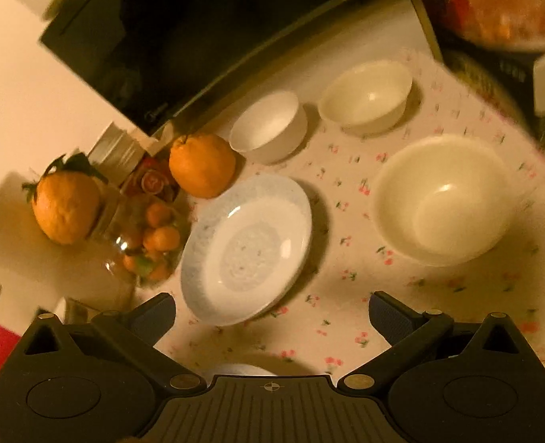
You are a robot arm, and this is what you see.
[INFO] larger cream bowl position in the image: (441, 199)
